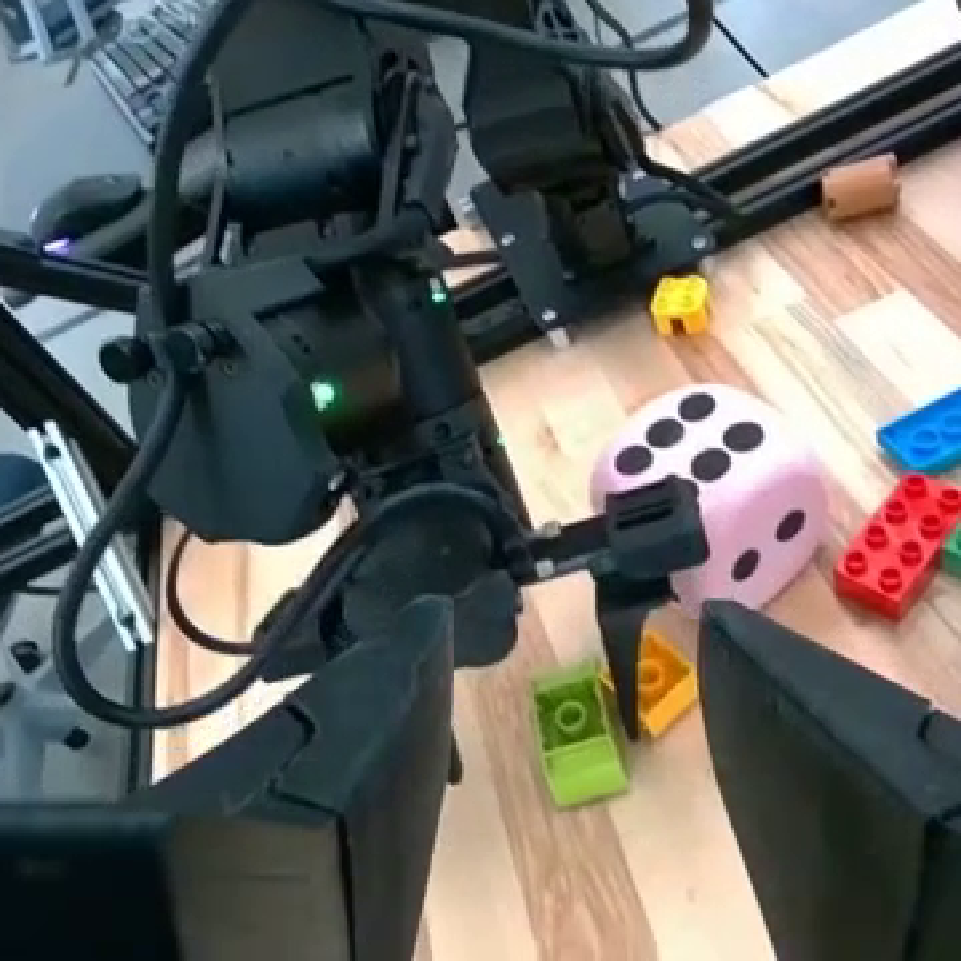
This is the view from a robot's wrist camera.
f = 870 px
Which direction, right or left, is a sideways-moving arm going if it passes over the pink die @ x=700, y=436 before the red block @ x=884, y=569?
A: right B: left
-> A
If a tool sweeps the pink die @ x=700, y=436 leftward in the camera image, does the pink die @ x=700, y=436 get closer to the red block @ x=884, y=569?
A: yes B: no
-> B
If this photo were rotated 180 degrees, which would then sit nearer the bottom edge, the pink die @ x=700, y=436 or the green block @ x=569, y=708?
A: the green block B: the pink die
-> B
